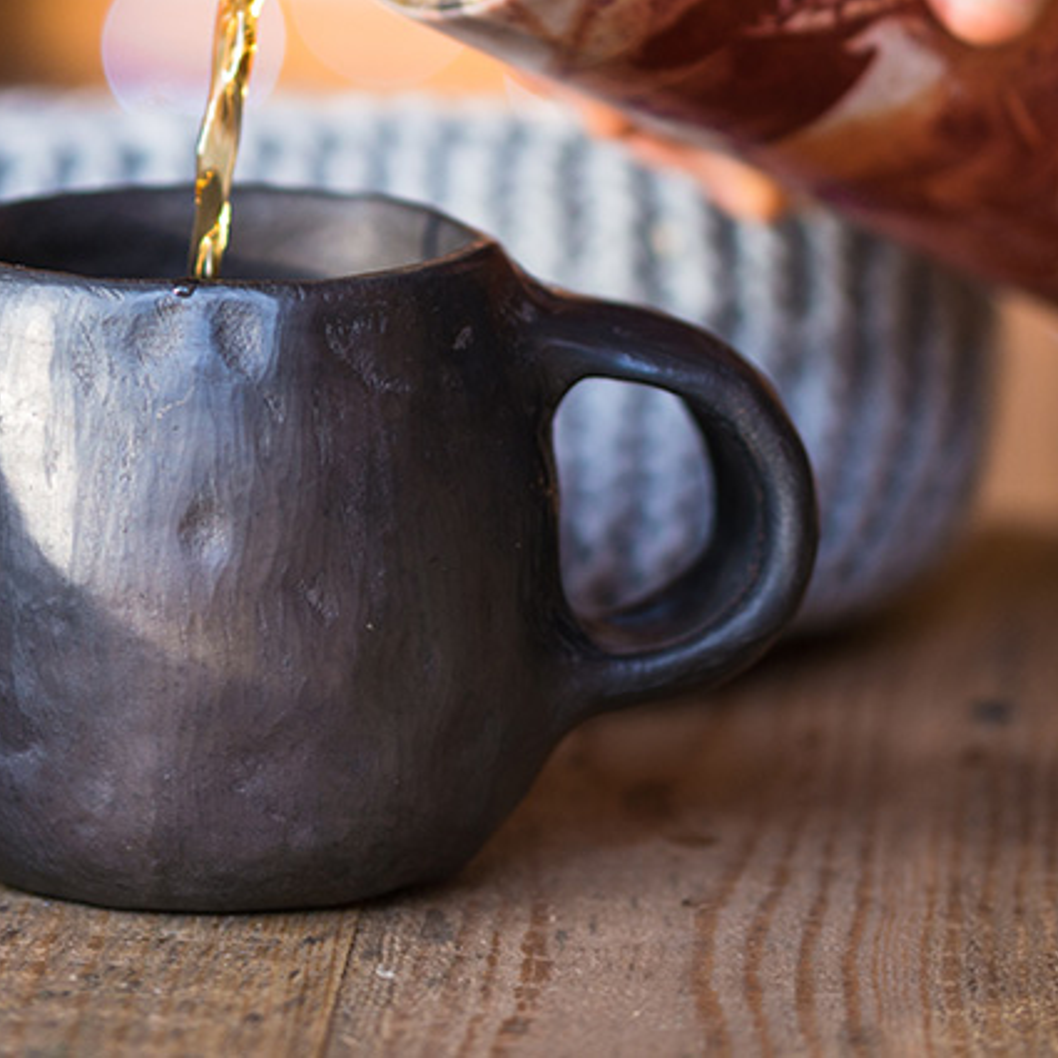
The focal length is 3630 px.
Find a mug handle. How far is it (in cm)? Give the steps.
Location: (745, 501)
Endpoints: (655, 312), (720, 680)
Size in the image = √((720 - 655)² + (680 - 312)²) = 374 px
True size ≈ 5.2 cm
Distance = focal length × true size / size in the image = 3630 × 5.2 / 374 = 50.5 cm
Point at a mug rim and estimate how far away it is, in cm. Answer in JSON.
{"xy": [160, 192], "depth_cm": 54.0}
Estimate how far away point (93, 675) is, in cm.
48.1
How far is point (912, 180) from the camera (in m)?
0.574
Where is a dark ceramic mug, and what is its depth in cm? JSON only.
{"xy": [272, 546], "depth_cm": 47.6}
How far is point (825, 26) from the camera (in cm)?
54.5
